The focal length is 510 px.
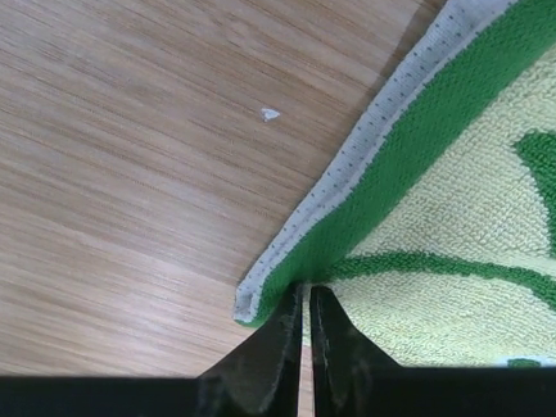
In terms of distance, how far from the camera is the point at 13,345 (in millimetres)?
176

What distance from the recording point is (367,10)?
0.331 feet

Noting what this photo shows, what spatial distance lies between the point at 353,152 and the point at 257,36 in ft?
0.110

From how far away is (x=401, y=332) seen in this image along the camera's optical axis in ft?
0.492

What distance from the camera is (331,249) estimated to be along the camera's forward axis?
0.131 meters

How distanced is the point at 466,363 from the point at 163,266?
0.100 metres

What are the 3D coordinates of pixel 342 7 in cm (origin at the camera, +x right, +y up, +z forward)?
(1.3, 4.0, 10.1)

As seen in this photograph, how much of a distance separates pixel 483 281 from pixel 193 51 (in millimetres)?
95

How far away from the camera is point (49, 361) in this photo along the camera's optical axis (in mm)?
180

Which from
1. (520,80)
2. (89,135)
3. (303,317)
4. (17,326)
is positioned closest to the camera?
(520,80)

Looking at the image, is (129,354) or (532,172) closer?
(532,172)

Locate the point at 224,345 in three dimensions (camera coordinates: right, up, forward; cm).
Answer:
(-1.8, -4.6, 17.0)

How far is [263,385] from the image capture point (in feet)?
0.250

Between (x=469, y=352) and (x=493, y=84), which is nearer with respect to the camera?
(x=493, y=84)

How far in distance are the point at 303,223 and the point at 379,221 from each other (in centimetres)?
1.9

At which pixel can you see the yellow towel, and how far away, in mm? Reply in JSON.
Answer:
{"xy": [524, 258], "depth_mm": 129}

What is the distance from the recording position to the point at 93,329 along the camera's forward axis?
0.168m

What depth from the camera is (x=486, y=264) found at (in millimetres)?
131
